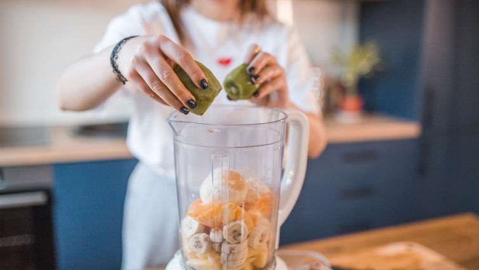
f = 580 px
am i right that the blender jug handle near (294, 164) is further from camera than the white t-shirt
Nope.
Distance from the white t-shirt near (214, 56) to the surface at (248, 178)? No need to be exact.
0.45 meters.
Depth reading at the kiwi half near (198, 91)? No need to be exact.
0.66 meters.
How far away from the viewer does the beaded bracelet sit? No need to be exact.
0.72 meters.
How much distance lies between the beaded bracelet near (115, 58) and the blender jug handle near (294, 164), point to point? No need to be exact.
0.26 meters.
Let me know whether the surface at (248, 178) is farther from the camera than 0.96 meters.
Nope.
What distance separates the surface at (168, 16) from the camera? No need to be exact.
1.06 meters.
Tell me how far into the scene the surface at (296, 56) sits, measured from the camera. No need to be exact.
1.15 meters.
